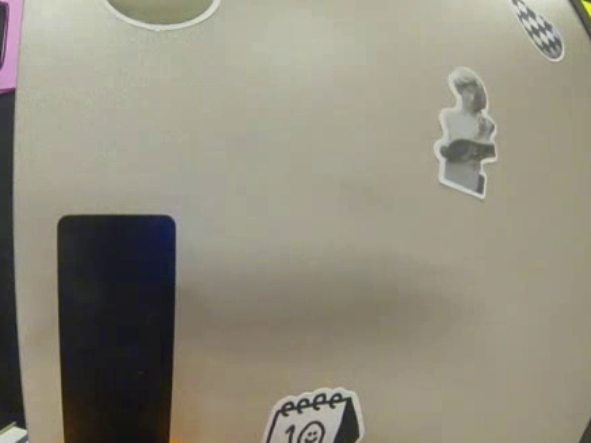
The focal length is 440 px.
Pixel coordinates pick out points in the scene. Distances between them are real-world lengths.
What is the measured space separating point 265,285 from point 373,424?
0.085m

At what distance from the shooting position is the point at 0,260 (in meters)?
0.627

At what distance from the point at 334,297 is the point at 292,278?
0.019 meters

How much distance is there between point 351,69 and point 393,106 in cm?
2.3

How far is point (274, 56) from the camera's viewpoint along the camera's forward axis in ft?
0.518

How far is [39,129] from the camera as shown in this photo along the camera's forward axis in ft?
0.409

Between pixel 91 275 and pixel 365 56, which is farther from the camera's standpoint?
pixel 365 56

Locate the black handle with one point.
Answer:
[118,356]

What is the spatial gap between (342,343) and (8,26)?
0.855 meters

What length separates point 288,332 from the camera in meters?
0.153

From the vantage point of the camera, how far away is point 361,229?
164mm

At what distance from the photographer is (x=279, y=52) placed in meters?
0.159

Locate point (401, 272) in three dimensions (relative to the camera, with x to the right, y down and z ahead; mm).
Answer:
(43, 21, 171)

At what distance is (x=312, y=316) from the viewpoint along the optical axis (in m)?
0.156

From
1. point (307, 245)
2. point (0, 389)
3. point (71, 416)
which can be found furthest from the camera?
point (0, 389)

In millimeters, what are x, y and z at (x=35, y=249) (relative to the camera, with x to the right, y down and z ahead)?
(-80, 9, 121)

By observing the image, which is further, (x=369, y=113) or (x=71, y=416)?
(x=369, y=113)

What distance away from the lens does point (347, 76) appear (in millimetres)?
166

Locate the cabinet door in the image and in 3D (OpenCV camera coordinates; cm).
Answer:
(334, 210), at (1.4, -0.5, 16.0)
